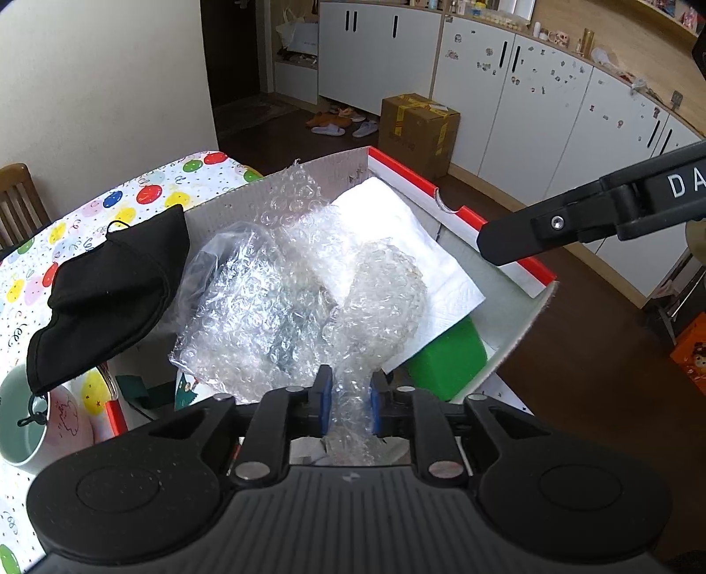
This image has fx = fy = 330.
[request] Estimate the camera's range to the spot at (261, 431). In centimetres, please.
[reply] 7.3
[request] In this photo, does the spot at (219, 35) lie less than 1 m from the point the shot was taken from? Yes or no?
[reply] no
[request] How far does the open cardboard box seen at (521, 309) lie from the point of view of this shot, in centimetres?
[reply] 22.0
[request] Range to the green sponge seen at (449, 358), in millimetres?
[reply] 204
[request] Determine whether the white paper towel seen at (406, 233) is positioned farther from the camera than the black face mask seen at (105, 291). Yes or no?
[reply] yes
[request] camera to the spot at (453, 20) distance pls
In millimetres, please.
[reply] 1174
